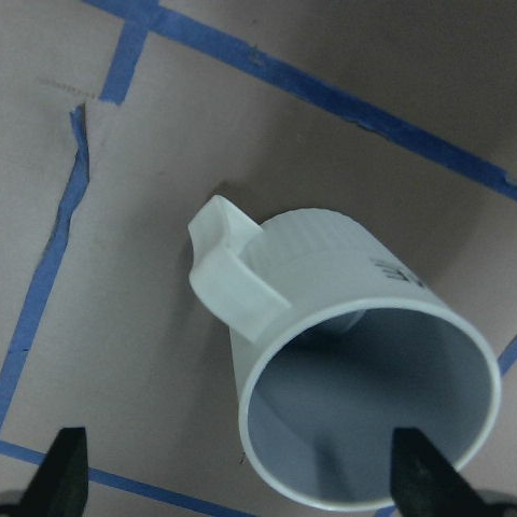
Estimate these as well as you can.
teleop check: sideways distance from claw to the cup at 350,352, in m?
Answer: 0.06 m to the right, more or less.
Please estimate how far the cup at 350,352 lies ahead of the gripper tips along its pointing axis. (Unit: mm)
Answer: 84 mm more.
